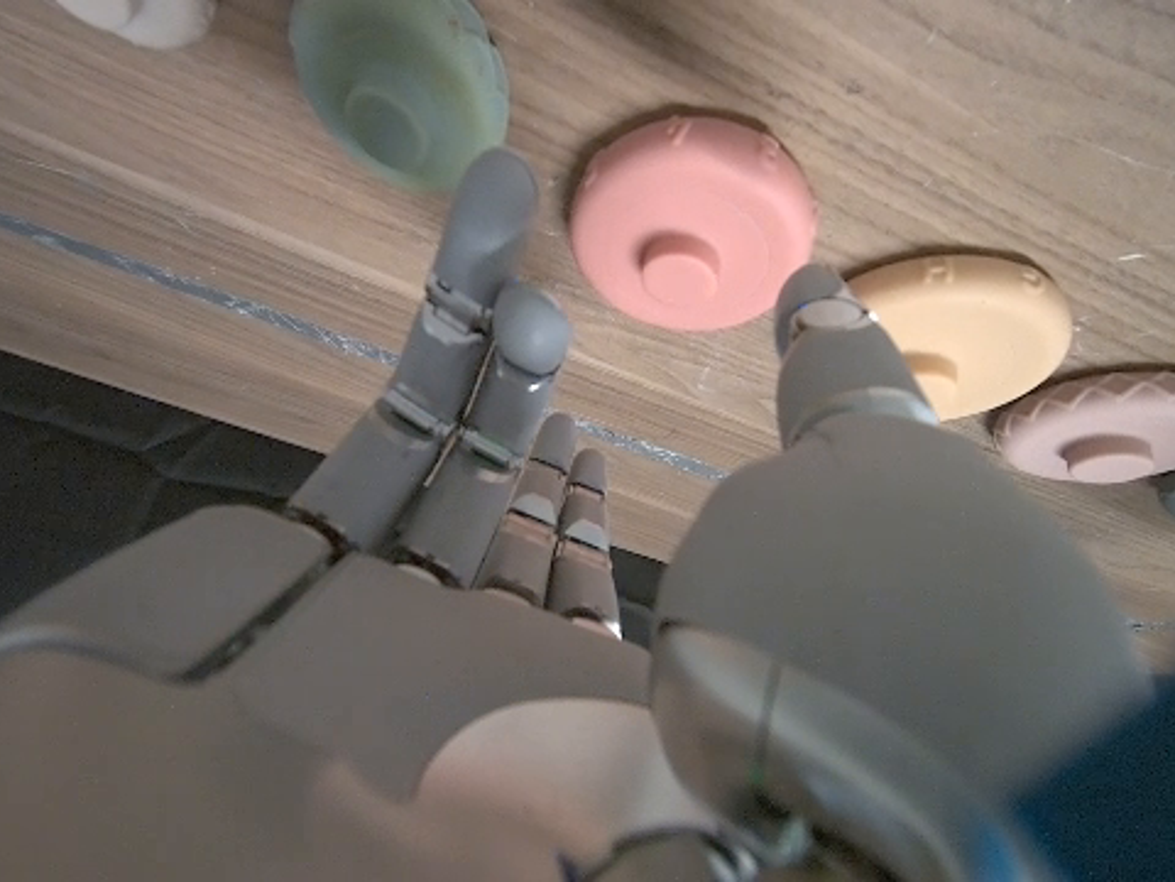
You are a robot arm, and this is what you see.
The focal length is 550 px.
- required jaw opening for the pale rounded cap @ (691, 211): 7.8 cm
